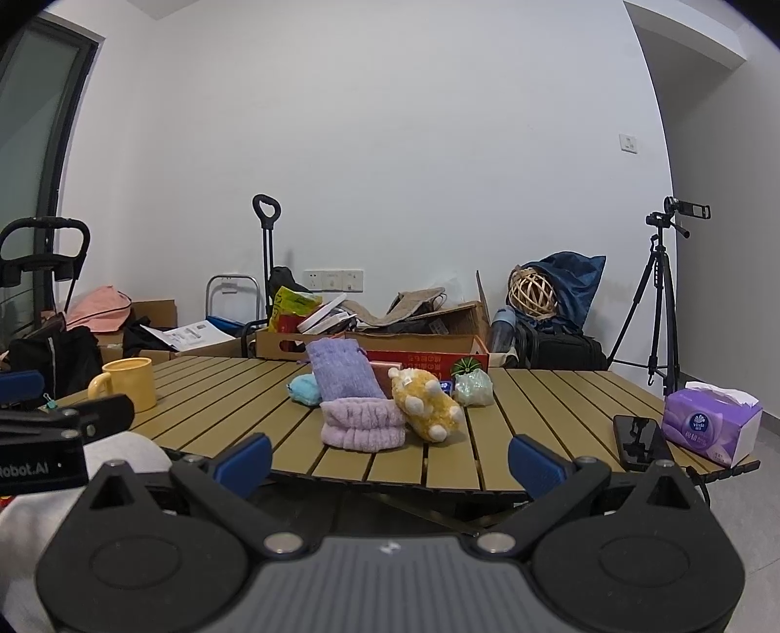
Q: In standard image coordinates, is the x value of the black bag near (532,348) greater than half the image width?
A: yes
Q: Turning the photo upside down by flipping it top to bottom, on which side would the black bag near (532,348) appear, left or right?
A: right
